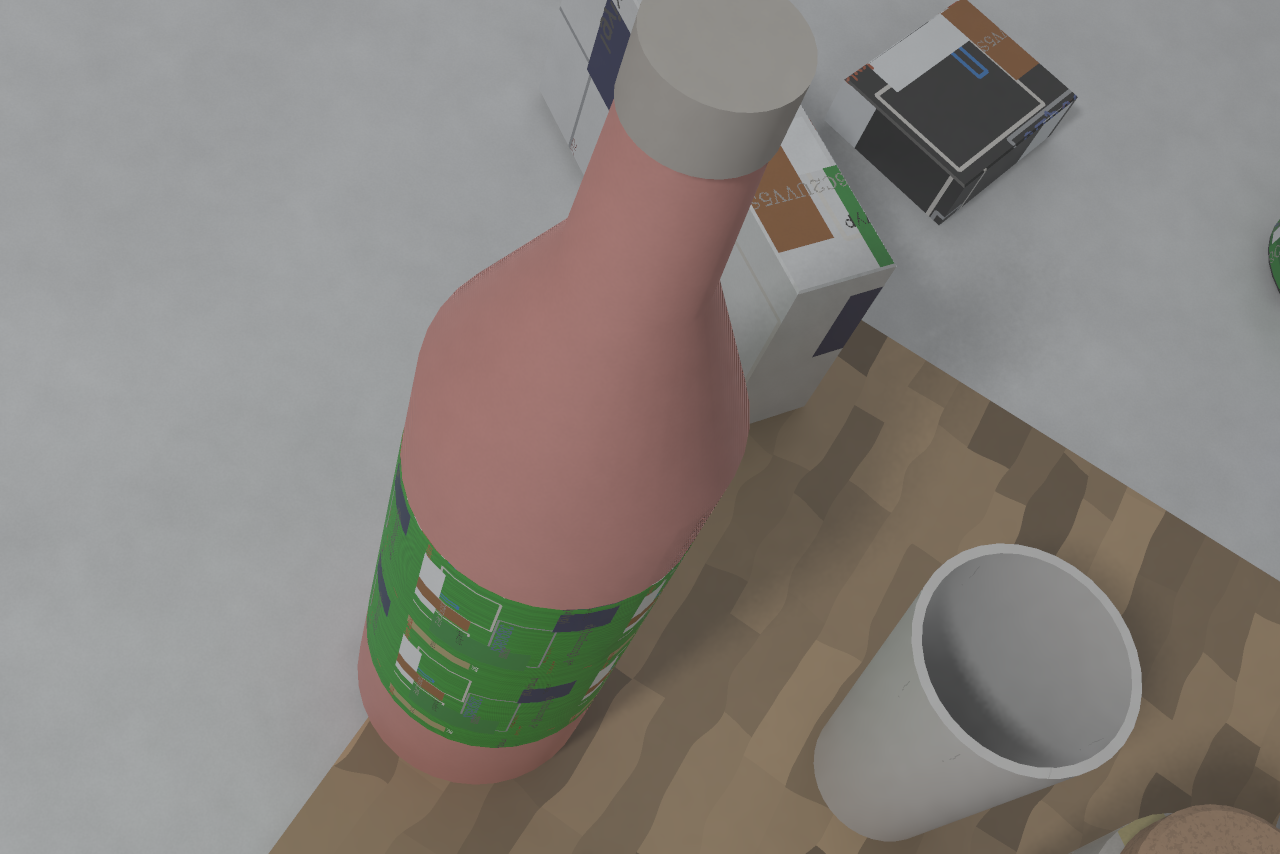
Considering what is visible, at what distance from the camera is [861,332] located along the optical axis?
1.976ft

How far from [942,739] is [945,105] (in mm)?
316

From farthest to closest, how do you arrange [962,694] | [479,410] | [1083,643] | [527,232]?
[527,232] > [962,694] > [1083,643] > [479,410]

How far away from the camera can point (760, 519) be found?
55.2 cm

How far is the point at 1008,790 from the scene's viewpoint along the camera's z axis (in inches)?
16.55

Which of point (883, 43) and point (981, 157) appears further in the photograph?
point (883, 43)

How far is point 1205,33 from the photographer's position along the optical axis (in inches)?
29.03

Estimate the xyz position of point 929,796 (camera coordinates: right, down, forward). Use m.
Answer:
(0.084, 0.107, 0.445)

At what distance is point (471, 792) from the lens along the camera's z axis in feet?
1.581

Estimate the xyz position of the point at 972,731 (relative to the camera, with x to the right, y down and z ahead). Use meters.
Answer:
(0.109, 0.100, 0.501)

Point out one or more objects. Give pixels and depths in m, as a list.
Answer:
- box [949, 109]: 0.635 m
- cup [997, 679]: 0.483 m

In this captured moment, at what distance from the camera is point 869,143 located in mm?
642

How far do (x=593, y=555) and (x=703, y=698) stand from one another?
0.199 metres

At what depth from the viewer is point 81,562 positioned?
49.0 cm

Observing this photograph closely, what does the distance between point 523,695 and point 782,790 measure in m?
0.134

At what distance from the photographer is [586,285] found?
28.6 cm

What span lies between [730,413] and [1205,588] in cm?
32.8

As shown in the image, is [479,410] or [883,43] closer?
[479,410]
